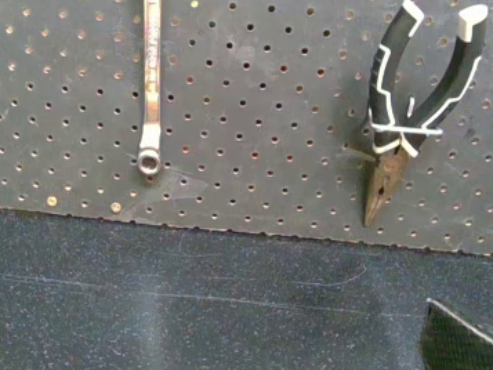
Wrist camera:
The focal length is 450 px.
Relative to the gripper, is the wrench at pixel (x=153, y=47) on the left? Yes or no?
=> yes
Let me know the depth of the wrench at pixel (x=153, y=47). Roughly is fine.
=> 31cm
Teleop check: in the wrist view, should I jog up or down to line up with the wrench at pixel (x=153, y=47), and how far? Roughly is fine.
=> up by 1cm
